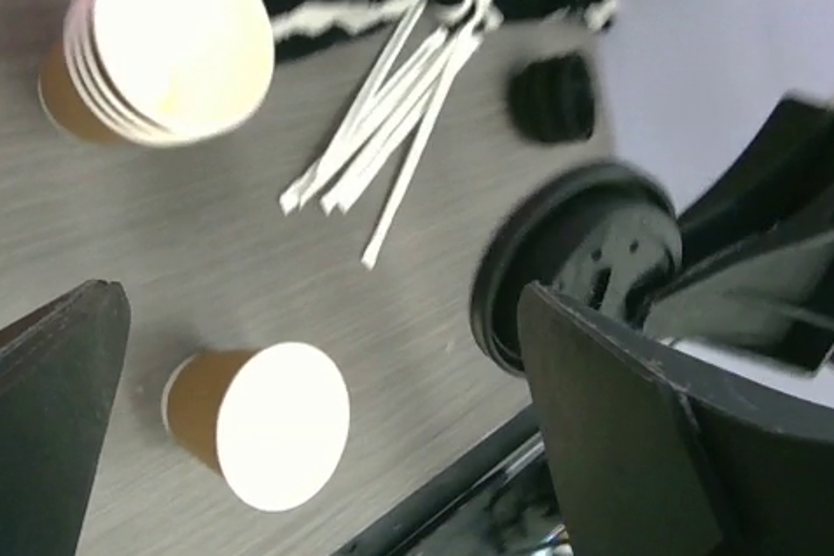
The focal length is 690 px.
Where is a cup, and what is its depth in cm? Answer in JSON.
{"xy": [263, 415], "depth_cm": 36.5}
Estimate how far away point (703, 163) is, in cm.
79.8
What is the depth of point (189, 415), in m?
0.384
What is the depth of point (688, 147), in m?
0.808
